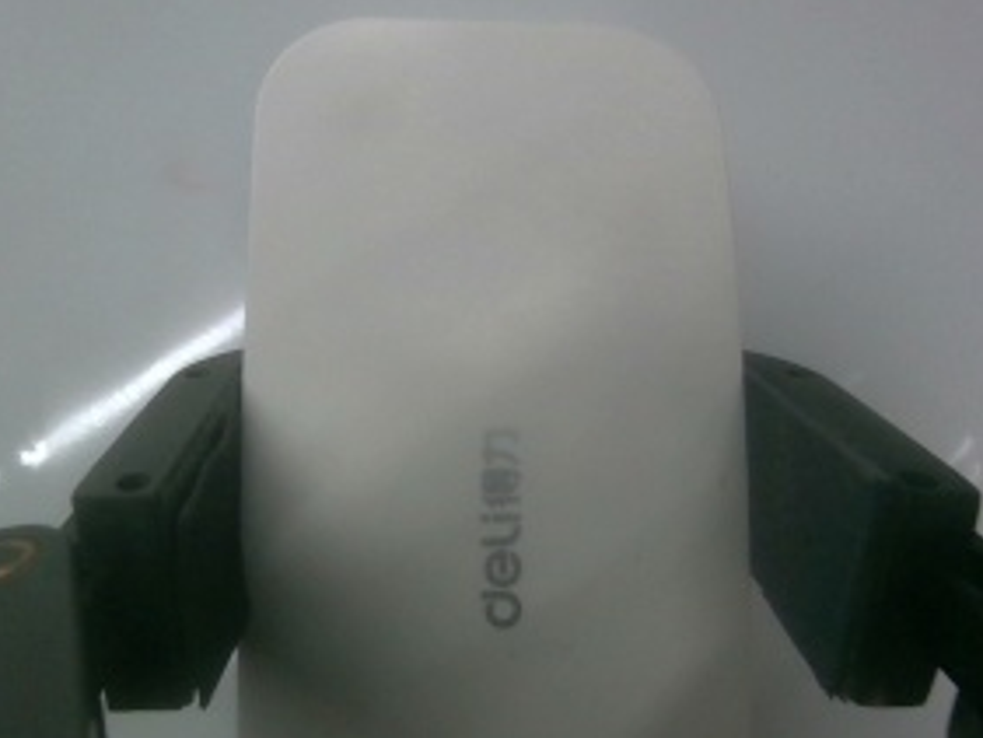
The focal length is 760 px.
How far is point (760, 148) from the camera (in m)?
0.14
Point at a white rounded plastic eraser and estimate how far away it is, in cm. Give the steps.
Location: (494, 522)
Edge pixels: (246, 398), (739, 398)
Apparent size = 739 - 246 = 493 px
Real size: about 6.0 cm
Depth = focal length * real size / apparent size = 760 * 6.0 / 493 = 9.2 cm
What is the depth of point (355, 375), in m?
0.09
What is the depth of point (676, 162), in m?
0.10
